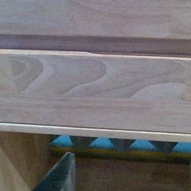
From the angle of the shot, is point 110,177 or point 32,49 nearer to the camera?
point 32,49

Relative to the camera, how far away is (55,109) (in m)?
0.47

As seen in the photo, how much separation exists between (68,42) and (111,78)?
0.08 meters

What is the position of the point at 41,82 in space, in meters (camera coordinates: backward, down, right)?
(-0.441, -0.021, -0.085)

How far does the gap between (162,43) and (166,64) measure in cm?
3.1

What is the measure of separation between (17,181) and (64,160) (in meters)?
0.61

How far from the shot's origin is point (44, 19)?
387 mm

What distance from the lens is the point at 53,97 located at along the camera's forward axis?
453 mm

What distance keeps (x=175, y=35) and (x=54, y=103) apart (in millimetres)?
217

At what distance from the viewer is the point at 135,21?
0.37 metres

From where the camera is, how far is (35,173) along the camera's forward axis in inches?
29.95

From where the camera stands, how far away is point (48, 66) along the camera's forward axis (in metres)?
0.42

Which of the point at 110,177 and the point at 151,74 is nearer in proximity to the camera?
the point at 151,74

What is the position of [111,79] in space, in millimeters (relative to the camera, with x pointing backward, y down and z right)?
(-419, -24, 24)

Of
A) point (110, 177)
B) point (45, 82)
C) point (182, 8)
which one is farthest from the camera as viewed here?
point (110, 177)

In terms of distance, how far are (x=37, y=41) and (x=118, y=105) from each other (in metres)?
0.16

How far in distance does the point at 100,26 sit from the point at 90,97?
0.12 meters

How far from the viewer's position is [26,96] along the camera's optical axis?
460mm

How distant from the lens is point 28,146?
0.70 metres

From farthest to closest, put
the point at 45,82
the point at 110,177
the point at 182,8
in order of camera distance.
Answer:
the point at 110,177 → the point at 45,82 → the point at 182,8

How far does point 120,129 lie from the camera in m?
0.47

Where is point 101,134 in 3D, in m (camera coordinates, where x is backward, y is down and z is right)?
(-0.474, 0.067, 0.010)
